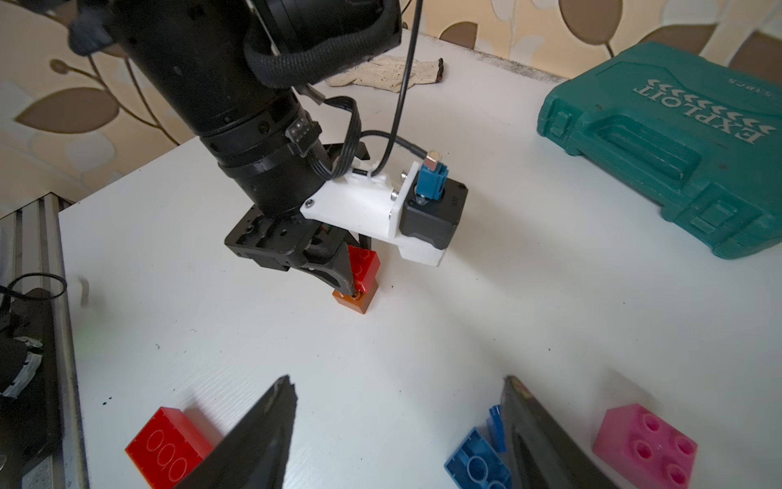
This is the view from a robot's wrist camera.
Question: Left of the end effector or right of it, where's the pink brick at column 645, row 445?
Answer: right

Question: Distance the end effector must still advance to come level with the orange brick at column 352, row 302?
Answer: 14.0 centimetres

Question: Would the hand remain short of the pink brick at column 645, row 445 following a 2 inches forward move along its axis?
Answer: no

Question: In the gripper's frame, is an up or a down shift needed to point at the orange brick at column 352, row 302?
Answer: down

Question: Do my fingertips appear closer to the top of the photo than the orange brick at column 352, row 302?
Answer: no

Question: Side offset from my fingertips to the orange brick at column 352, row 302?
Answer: left 4.1 centimetres

